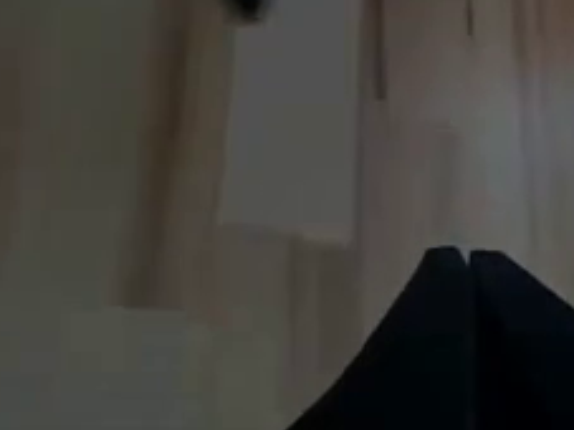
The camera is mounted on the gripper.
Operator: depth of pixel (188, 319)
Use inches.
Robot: 8.1 in.
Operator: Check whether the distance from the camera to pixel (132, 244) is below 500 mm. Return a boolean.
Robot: True
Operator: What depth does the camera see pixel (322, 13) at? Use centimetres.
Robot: Estimated at 25.8 cm.
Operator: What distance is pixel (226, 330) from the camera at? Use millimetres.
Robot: Looks like 211 mm.
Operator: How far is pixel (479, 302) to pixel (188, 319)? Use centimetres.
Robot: approx 12.8 cm
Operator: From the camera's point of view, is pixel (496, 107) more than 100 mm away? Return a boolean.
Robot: True
